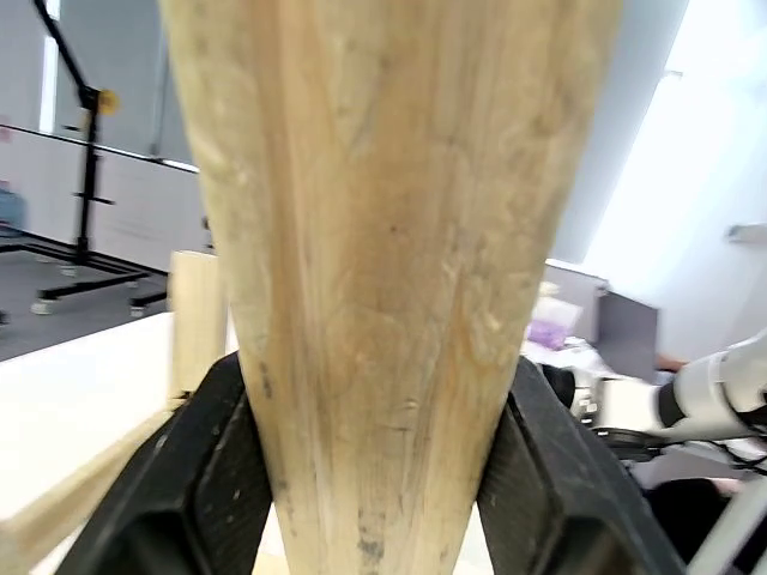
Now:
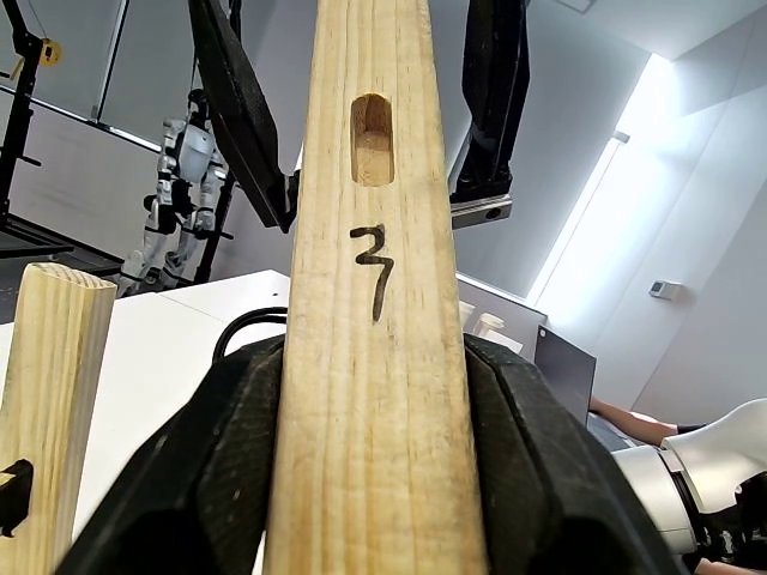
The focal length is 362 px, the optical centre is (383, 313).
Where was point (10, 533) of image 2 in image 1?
hidden
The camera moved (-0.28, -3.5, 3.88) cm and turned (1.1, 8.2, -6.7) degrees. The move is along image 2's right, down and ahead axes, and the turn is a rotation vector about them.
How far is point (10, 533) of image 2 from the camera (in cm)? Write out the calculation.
Same point in image 1: hidden, so can't triangulate
Depth by eye ≈ 17.2 cm
